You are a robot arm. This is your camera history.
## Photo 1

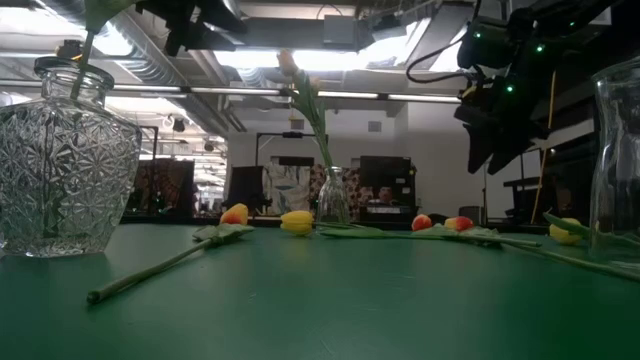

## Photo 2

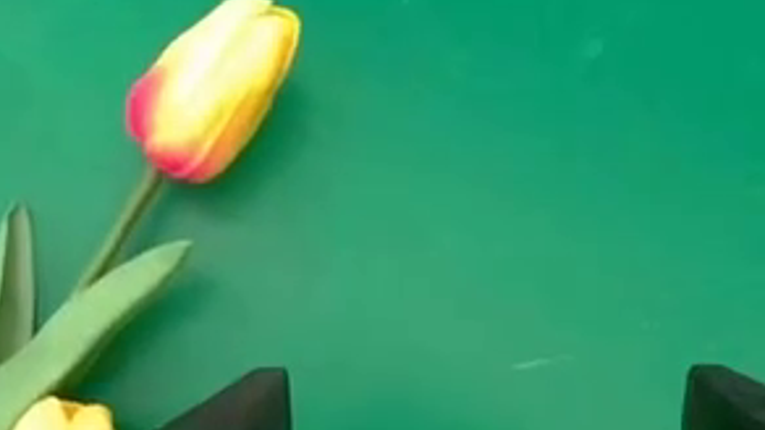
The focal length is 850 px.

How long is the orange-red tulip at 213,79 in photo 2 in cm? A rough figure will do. 5 cm.
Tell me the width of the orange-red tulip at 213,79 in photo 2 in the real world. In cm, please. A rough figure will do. 3 cm.
